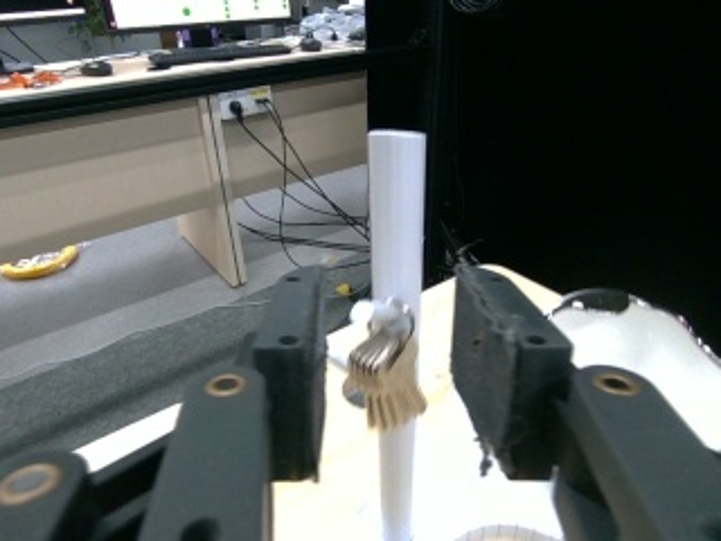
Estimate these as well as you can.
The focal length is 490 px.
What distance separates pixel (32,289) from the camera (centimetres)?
165.9
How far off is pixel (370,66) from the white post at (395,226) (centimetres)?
103.5
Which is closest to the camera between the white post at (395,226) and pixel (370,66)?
white post at (395,226)
